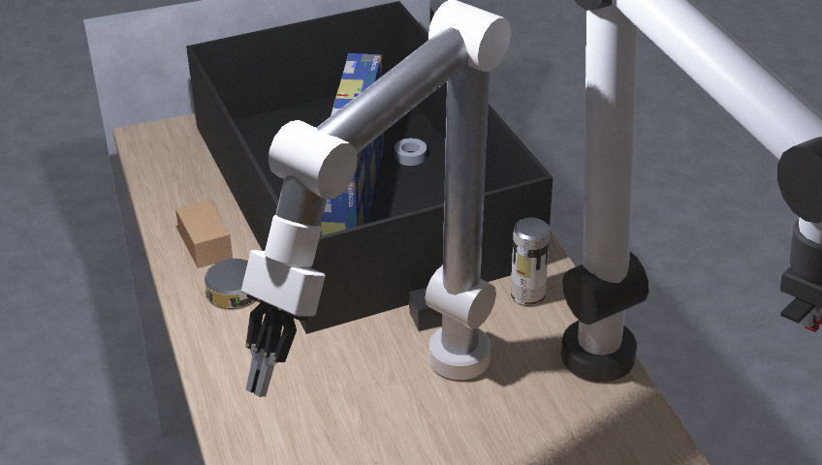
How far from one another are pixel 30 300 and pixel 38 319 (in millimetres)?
80

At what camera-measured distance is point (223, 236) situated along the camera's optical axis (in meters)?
2.042

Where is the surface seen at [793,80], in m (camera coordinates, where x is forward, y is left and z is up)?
(4.183, -1.224, 0.486)

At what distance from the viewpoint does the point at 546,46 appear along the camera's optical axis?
4.372 meters

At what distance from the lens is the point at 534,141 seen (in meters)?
3.929

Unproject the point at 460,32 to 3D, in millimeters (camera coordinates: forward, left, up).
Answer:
(1533, -59, 235)

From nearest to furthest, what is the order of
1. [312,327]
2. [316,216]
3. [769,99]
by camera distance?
[769,99]
[316,216]
[312,327]

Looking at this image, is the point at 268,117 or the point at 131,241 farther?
the point at 131,241

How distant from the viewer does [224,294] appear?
1.960 metres

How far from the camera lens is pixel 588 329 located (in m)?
1.824

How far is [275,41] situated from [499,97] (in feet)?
6.167

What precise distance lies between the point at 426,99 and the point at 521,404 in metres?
0.734

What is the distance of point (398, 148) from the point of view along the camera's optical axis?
2272 millimetres

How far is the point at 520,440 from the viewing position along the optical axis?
176.4cm

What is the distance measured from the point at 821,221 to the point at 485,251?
0.744 m

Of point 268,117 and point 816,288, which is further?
point 268,117

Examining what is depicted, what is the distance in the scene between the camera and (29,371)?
317.8 cm
